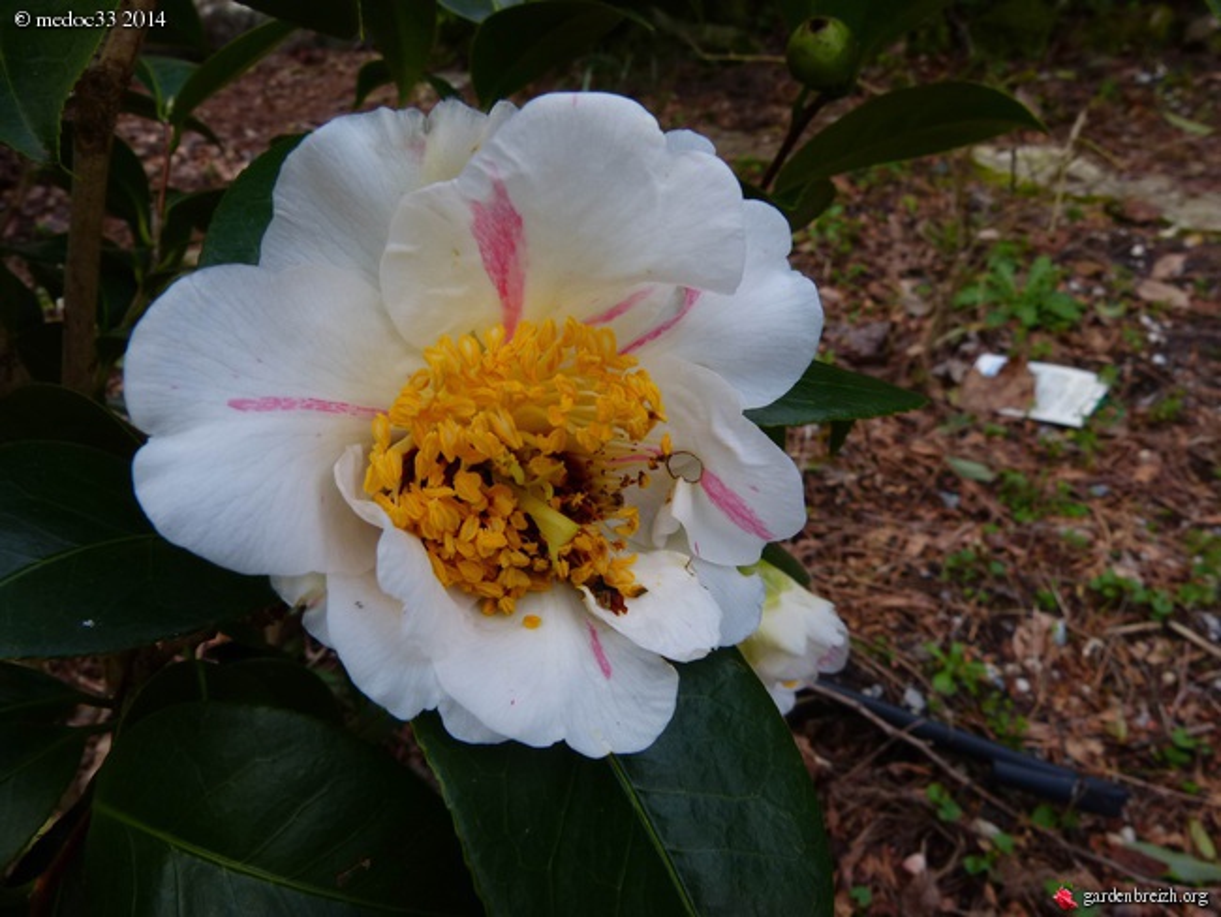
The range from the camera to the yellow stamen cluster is 0.262 m.
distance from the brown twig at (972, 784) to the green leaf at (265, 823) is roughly 0.301 m
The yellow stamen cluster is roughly 0.048 m across.
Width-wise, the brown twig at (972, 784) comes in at 0.004 m.
